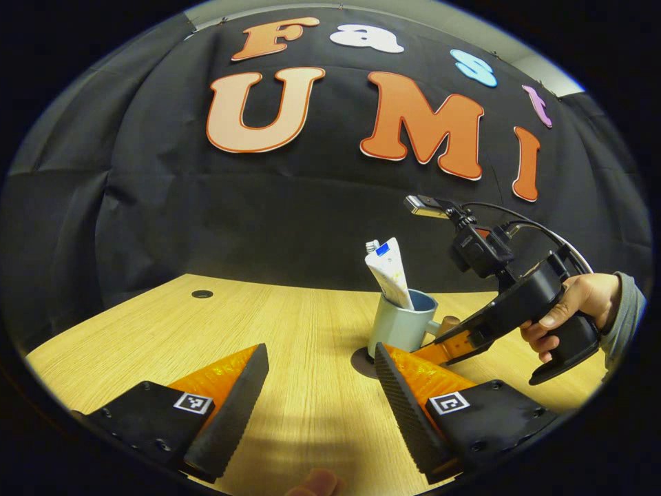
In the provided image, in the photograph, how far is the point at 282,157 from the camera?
49.6 centimetres

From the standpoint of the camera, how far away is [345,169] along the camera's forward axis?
515 mm

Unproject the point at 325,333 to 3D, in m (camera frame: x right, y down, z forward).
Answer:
(-0.008, 0.167, 0.356)

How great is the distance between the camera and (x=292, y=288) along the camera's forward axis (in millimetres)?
573

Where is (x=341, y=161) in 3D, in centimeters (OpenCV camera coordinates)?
(3.0, -24.3, 50.7)

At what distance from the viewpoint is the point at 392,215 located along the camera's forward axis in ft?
1.825

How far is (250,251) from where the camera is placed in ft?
1.860

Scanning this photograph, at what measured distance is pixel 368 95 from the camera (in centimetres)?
44.9

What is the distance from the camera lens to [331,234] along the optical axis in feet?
1.851

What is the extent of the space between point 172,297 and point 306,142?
53.2cm

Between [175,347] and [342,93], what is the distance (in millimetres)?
718

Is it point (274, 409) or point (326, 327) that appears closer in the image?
point (274, 409)

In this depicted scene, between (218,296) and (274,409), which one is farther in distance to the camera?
(218,296)

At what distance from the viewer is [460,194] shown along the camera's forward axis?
21.41 inches

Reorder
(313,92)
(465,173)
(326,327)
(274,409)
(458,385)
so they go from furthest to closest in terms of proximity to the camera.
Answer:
1. (465,173)
2. (313,92)
3. (326,327)
4. (274,409)
5. (458,385)

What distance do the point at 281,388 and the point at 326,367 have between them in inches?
2.97

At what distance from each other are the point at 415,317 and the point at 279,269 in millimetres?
420

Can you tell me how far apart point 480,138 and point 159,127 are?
3.268 ft

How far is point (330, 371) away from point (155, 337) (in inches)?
11.24

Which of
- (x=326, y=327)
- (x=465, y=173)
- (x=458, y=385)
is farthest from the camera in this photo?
(x=465, y=173)

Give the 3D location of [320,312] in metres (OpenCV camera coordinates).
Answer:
(-0.020, 0.152, 0.441)

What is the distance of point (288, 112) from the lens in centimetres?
45.3

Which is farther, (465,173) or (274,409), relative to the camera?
(465,173)
